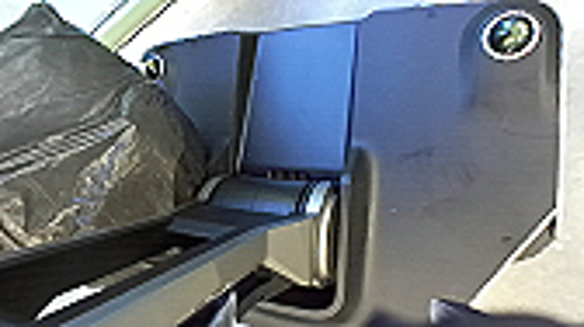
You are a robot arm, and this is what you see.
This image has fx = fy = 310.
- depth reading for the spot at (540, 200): 34 cm
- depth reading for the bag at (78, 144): 29 cm
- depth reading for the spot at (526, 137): 35 cm
